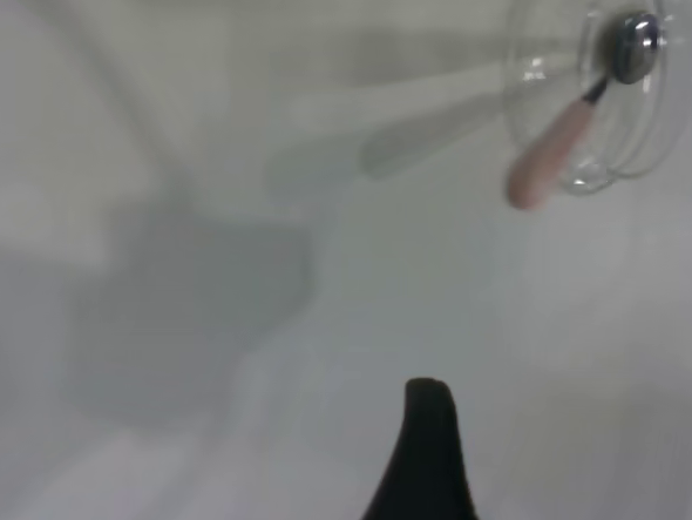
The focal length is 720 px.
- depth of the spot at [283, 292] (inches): 7.8
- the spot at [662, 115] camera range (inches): 12.3
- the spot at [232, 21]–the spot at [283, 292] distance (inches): 2.8
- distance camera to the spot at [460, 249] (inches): 9.6
